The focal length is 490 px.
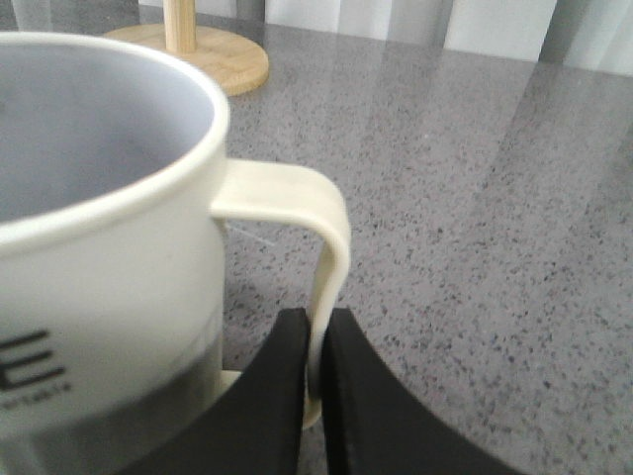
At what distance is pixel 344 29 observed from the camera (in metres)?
0.498

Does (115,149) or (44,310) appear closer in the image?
(44,310)

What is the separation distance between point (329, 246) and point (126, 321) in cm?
3.8

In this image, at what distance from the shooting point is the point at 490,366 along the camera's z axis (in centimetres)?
17.8

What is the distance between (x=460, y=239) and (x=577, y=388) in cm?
8.4

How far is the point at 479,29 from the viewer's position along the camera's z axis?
0.484 meters

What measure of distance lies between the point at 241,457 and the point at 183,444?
0.010 metres

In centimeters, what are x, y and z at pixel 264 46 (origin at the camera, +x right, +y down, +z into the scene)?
(-4.4, -16.2, 44.0)

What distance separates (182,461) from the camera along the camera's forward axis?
6.2 centimetres

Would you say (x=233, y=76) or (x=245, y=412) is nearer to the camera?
(x=245, y=412)

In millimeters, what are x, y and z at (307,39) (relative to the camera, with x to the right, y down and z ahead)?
(-6, -179, 470)

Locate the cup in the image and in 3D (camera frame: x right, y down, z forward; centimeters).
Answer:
[99, 248], at (-3.0, 0.3, 7.0)

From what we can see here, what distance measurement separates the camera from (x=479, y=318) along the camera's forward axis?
197 mm

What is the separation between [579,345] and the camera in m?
0.192

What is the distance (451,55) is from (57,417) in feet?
1.552

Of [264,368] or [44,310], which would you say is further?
[264,368]

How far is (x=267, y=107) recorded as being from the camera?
1.102ft

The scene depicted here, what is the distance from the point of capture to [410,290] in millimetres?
206
